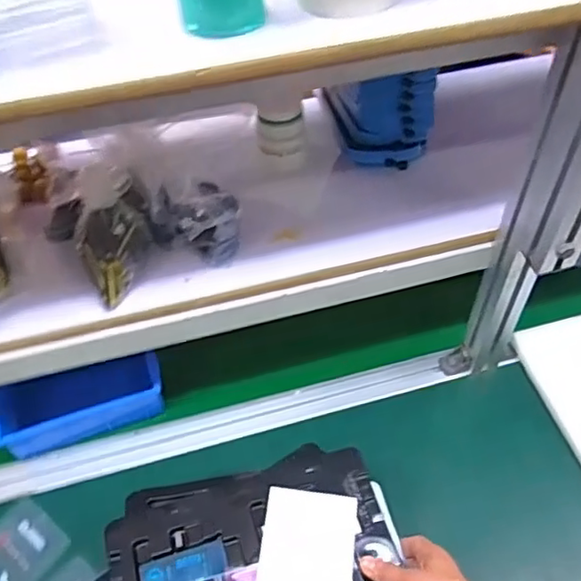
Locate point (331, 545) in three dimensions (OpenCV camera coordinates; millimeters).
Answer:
(42, 257, 595)

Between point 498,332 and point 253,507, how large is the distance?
365 millimetres

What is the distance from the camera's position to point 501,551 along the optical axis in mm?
694

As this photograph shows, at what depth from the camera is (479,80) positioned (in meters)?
0.685

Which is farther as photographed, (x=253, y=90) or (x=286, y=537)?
(x=253, y=90)

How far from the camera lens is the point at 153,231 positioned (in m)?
0.615

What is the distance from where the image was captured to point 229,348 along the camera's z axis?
1.031 meters

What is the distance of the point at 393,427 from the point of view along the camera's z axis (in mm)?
791

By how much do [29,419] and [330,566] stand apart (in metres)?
0.431

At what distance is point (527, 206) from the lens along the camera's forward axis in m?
0.577

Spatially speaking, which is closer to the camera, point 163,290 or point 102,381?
point 163,290

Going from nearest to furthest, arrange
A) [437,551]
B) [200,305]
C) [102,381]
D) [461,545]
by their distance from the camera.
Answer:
[437,551] → [200,305] → [461,545] → [102,381]

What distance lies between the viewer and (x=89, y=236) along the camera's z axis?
584mm

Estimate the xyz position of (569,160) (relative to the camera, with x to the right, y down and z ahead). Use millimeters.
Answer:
(235, -109, 508)

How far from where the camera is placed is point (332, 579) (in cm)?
57.8

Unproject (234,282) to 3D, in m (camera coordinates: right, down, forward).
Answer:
(-0.060, -0.008, 0.661)

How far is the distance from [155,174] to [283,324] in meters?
0.524

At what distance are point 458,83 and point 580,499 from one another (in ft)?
1.666

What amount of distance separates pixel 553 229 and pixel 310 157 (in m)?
0.296

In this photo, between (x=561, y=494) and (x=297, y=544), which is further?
(x=561, y=494)

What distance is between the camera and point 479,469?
74.9cm

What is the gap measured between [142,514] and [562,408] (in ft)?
2.615

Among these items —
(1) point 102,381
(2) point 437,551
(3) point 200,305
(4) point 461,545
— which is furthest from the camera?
(1) point 102,381
